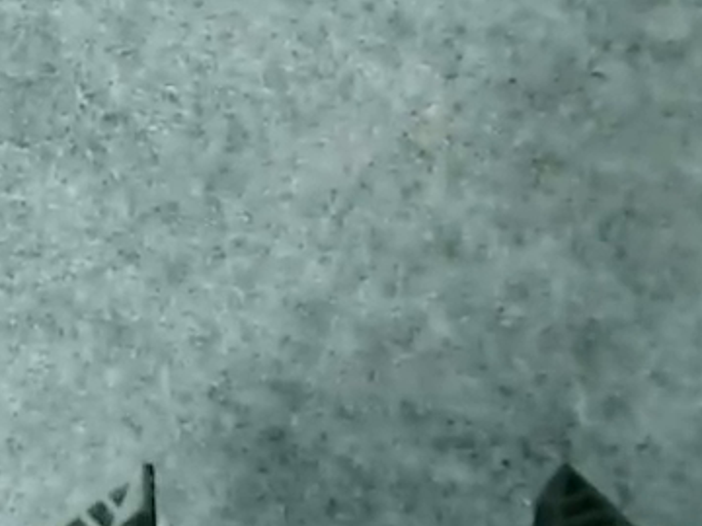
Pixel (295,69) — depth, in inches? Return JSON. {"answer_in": 4.9}
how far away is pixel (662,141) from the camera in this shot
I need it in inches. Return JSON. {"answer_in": 5.1}
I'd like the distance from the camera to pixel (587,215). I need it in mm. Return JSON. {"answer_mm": 128}
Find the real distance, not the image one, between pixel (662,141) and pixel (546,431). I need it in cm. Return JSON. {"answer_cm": 4.3}
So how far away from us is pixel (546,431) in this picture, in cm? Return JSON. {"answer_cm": 12.6}
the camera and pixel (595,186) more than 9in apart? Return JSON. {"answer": false}
